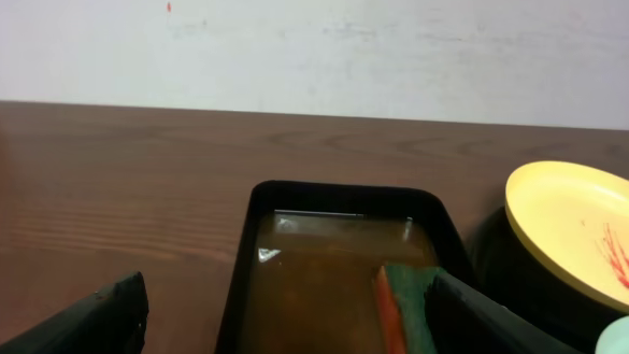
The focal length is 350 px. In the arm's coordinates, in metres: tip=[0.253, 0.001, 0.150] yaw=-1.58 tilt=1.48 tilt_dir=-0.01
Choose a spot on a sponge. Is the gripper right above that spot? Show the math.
Sponge: pixel (404, 307)
Spot straight below the gripper: below the image
Error right in the image: about 0.089 m
Error up in the image: about 0.096 m
Image right, in the arm's axes = (cos(yaw), sin(yaw)) = (cos(-1.58), sin(-1.58)) = (-0.009, -1.000)
Image up, in the arm's axes = (-sin(yaw), cos(yaw)) = (1.000, -0.009)
Move = error right * image right + error up * image up = 0.089 * (-0.009, -1.000) + 0.096 * (1.000, -0.009) = (0.095, -0.090) m
New position = tip + move = (0.253, 0.001) + (0.095, -0.090) = (0.348, -0.089) m
Length of the move = sqrt(0.095^2 + (-0.090)^2) = 0.131 m
Lined up (within 0.02 m)? 0.131 >= 0.02, so no
